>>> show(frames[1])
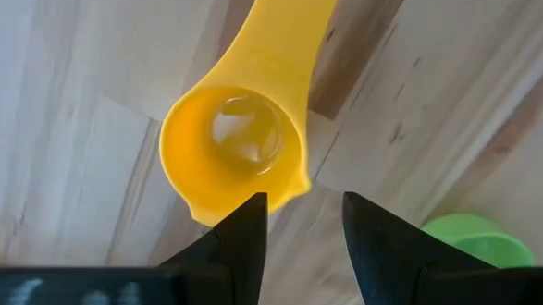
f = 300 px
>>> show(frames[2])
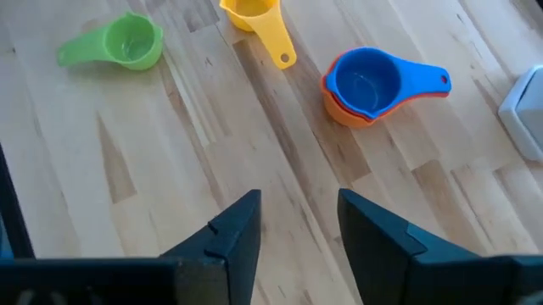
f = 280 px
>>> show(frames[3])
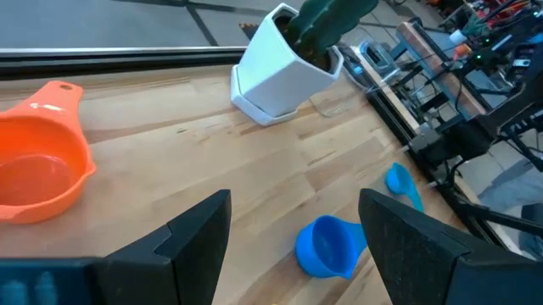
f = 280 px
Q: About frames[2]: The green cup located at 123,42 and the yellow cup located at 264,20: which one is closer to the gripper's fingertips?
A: The yellow cup
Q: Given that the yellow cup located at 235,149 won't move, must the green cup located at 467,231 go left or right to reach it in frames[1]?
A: Left
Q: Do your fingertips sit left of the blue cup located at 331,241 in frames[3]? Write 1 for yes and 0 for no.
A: 1
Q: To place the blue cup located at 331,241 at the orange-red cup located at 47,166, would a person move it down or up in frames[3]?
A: Up
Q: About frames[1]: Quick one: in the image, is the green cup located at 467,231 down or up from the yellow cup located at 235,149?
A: Down
